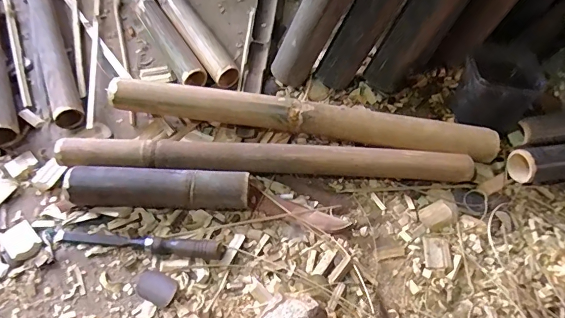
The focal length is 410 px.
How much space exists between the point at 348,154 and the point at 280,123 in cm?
13.0

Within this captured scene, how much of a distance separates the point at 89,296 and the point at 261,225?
0.838ft

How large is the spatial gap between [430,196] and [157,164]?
0.44 m

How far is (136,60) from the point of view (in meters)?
0.81

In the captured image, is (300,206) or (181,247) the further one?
(300,206)

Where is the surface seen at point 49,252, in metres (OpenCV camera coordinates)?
(-0.334, 0.134, 0.588)

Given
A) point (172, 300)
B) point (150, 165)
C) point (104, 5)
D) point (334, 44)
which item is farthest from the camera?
point (104, 5)

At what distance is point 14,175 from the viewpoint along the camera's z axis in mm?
668

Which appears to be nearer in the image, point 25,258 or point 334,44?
point 25,258

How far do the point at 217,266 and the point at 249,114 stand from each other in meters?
0.26

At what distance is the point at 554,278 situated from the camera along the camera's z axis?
0.58 meters

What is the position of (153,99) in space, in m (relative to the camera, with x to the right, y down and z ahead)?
(-0.209, -0.096, 0.660)

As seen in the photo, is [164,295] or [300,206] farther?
[300,206]

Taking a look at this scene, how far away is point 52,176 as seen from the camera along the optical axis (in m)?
0.64

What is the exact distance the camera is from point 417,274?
1.953 feet

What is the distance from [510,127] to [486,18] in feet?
0.68

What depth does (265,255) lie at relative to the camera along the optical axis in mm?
599

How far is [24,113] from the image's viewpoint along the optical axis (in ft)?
2.34

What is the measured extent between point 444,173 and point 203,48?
478mm

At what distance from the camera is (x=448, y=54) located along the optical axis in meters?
0.80

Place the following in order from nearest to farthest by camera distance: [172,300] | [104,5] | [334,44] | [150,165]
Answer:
1. [172,300]
2. [150,165]
3. [334,44]
4. [104,5]

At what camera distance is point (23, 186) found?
0.65 m

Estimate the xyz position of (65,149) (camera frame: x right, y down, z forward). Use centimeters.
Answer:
(-33.4, -1.5, 63.0)
